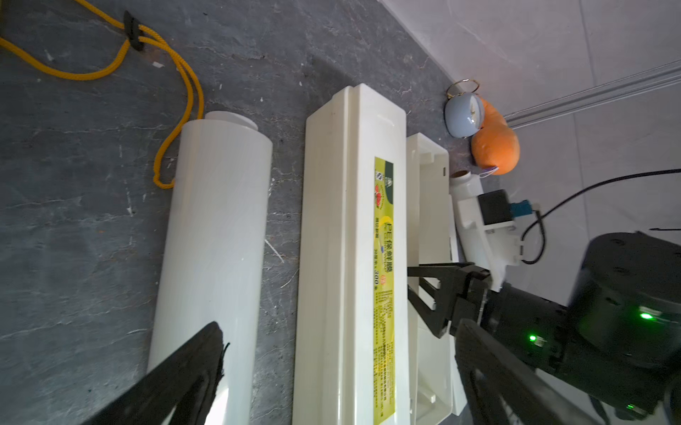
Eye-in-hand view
Project the fingertip-to-roll @ (211, 273) vector onto the approach axis: how long is it in meters? Reply in plain English. -> Approximately 0.056 metres.
How much do the fingers need to go left or right to get in line with the roll @ (211, 273) in meters? Reply in plain English. -> 0.083 metres to the left to line up with the roll @ (211, 273).
